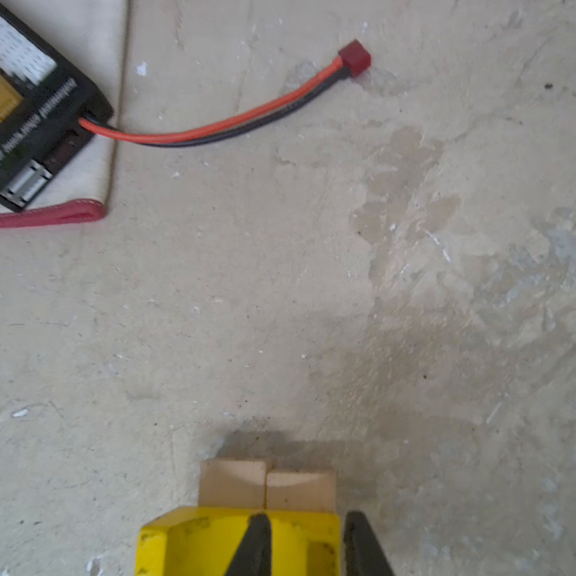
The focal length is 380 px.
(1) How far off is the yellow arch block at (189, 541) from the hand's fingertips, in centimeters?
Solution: approx. 4.3 cm
